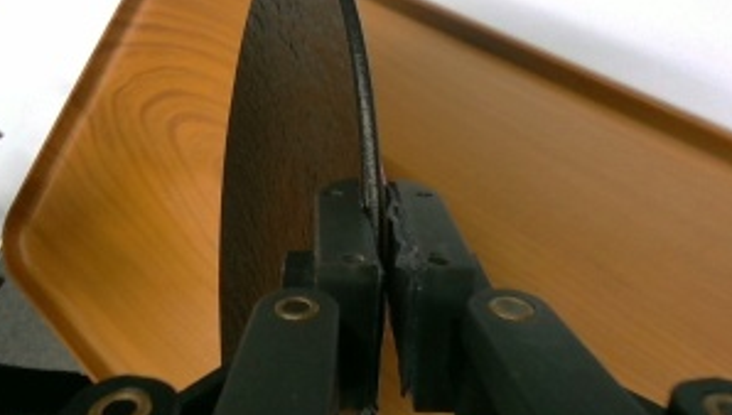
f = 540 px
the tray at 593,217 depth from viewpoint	220 millimeters.
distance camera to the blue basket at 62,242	Can't see any blue basket.
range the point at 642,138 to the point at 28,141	382 millimeters.
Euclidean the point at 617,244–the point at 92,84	322 millimeters.
